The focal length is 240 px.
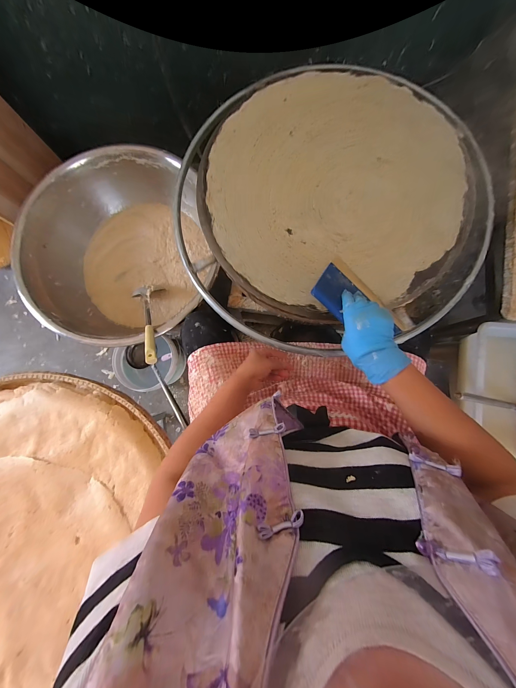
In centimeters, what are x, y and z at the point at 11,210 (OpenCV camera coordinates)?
(-78.5, -42.6, 77.2)

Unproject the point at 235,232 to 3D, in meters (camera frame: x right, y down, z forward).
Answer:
(-0.047, -0.236, 0.516)

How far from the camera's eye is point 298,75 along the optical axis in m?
0.57

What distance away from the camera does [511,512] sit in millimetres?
236

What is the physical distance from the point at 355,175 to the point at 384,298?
0.28m

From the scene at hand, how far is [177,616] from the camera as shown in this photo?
161 mm

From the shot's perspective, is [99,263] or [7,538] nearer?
[7,538]

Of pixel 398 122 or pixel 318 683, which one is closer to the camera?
pixel 318 683

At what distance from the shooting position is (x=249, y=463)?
0.24m

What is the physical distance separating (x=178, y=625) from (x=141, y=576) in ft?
0.13

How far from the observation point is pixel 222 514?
0.23 metres

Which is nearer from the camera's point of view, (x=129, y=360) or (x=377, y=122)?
(x=377, y=122)

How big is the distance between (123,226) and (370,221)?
0.81 m

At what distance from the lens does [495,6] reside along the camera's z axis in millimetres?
643

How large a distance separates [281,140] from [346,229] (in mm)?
252

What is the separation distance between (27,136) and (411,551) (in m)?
1.37

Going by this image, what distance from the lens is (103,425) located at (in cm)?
61.4

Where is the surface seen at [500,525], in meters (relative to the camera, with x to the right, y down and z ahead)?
(0.212, 0.158, 0.212)

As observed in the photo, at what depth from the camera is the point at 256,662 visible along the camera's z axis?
0.438 feet

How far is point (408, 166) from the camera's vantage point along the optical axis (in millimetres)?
525

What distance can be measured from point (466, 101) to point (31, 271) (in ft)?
4.89

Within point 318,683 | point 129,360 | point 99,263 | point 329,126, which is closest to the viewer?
point 318,683

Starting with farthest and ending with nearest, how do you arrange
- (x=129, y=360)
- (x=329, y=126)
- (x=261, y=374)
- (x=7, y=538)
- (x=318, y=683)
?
1. (x=129, y=360)
2. (x=7, y=538)
3. (x=329, y=126)
4. (x=261, y=374)
5. (x=318, y=683)
